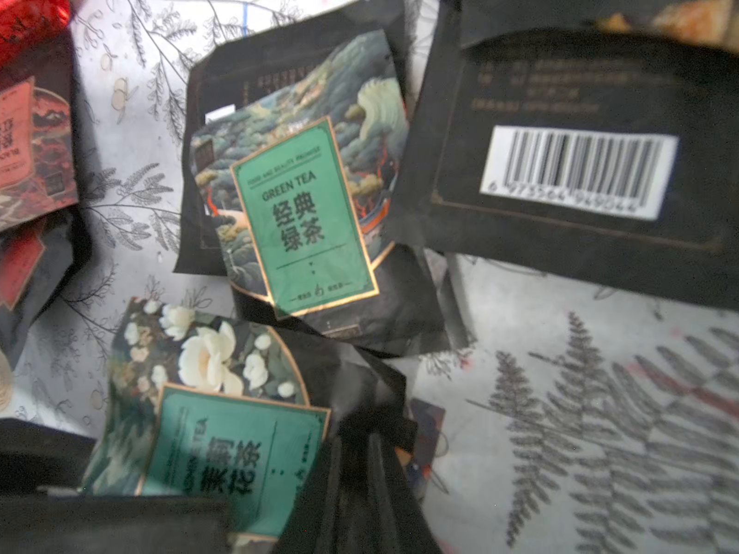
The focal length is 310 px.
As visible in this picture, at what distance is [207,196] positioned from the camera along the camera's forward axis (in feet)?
0.35

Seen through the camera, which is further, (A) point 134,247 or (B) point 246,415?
(A) point 134,247

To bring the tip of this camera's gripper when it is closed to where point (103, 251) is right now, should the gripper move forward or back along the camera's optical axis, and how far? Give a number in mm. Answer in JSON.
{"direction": "forward", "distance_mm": 47}

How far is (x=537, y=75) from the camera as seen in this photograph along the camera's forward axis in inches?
2.95

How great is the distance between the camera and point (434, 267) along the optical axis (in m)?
0.09

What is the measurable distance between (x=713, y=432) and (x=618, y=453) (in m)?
0.02

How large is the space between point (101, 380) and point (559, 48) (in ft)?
0.69

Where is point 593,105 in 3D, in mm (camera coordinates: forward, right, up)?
(71, 49, 35)

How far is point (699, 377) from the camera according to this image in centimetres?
7.5

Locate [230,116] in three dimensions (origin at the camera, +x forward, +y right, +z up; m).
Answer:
(0.107, -0.049, 0.052)

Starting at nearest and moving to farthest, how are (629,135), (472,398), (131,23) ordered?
1. (629,135)
2. (472,398)
3. (131,23)

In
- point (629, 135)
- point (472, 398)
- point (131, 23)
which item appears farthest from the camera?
point (131, 23)

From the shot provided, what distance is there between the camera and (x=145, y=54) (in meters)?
0.13

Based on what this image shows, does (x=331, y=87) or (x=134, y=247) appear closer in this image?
(x=331, y=87)

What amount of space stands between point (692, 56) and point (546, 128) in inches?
1.09

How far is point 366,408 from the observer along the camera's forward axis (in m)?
0.09

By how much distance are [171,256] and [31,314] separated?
85mm

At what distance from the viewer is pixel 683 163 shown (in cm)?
6.7

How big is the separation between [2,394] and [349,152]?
0.25m

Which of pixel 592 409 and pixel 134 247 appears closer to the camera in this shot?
pixel 592 409

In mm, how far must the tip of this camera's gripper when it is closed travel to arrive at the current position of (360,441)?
9

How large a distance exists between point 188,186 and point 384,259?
8.7 centimetres

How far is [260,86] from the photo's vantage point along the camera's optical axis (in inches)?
4.15

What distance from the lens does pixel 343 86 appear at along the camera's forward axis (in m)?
0.09

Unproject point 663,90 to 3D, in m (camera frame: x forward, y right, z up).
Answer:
(0.067, 0.061, 0.036)

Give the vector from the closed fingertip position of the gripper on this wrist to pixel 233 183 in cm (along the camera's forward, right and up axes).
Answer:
(0.8, -4.2, 8.0)

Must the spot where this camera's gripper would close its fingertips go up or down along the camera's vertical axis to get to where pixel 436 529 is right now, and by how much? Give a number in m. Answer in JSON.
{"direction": "down", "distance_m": 0.020}
